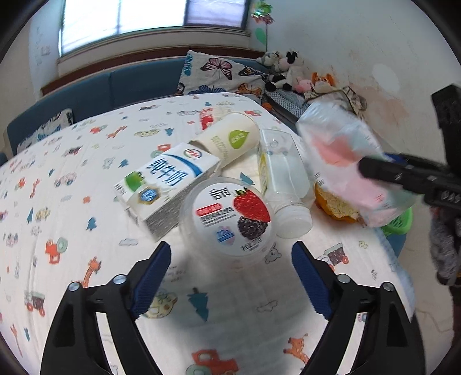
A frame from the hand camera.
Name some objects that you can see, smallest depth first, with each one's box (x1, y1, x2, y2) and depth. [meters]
1. round plastic yogurt cup: [179, 177, 276, 270]; 0.147 m
2. white milk carton: [114, 143, 220, 241]; 0.151 m
3. clear plastic bottle: [258, 129, 314, 239]; 0.184 m
4. beige paper cup: [189, 112, 260, 167]; 0.211 m
5. stuffed animal toy: [311, 72, 336, 93]; 0.826 m
6. butterfly print pillow: [176, 50, 267, 103]; 0.887 m
7. stuffed animal toy: [293, 79, 313, 94]; 0.946 m
8. stuffed animal toy: [265, 50, 306, 92]; 0.953 m
9. stuffed animal toy: [256, 51, 289, 75]; 1.019 m

